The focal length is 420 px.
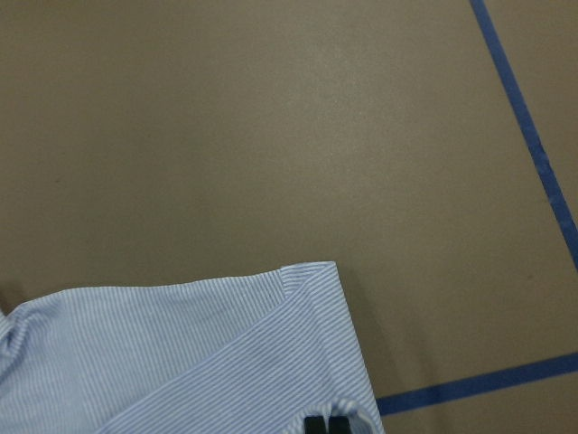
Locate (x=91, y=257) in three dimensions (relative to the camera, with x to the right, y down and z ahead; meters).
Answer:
(-0.130, 0.027, 0.275)

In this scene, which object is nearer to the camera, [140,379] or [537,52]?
[140,379]

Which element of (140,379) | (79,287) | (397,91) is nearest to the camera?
(140,379)

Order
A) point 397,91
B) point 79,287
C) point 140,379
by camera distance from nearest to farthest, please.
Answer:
1. point 140,379
2. point 79,287
3. point 397,91

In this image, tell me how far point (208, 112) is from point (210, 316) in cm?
14.2

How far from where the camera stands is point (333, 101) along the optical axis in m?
0.295

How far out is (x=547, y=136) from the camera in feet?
0.917

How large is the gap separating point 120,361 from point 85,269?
6.4cm

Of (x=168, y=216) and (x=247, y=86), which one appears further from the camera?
(x=247, y=86)

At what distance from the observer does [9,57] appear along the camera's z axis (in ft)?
1.055

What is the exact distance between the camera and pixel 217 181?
284 mm

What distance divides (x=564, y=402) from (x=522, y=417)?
0.083 ft

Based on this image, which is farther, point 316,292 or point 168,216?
point 168,216

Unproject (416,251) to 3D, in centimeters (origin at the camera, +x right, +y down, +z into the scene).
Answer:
(8.0, 2.3, 26.4)

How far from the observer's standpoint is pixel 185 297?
0.261 meters

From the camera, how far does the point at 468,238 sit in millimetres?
264

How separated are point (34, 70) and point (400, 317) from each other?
0.320 meters

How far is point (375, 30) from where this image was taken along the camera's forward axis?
309 mm

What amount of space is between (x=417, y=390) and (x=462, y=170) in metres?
0.141

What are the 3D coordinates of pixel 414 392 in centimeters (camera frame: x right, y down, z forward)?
(7.2, 10.3, 24.2)

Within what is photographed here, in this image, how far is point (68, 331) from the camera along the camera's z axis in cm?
25.8

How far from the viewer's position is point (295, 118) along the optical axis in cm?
29.3

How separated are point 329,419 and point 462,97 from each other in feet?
0.739
